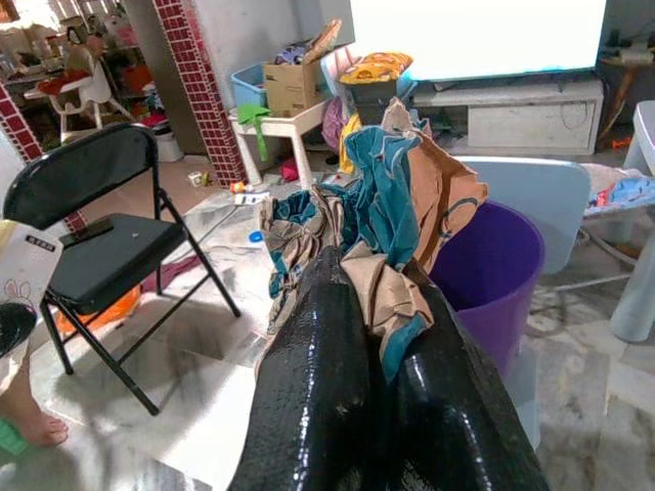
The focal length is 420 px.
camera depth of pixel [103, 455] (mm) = 1082
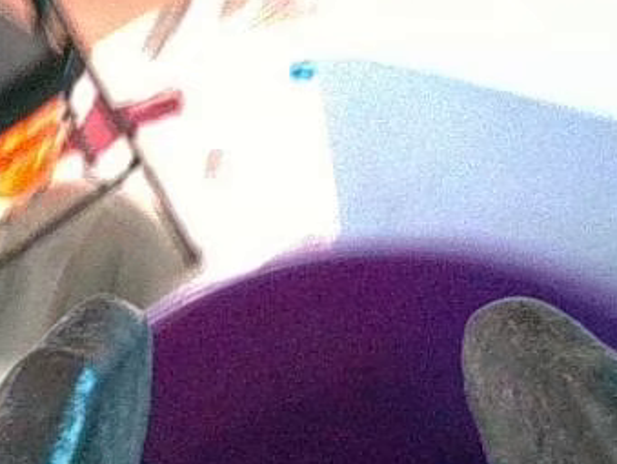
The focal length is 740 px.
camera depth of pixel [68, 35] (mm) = 969
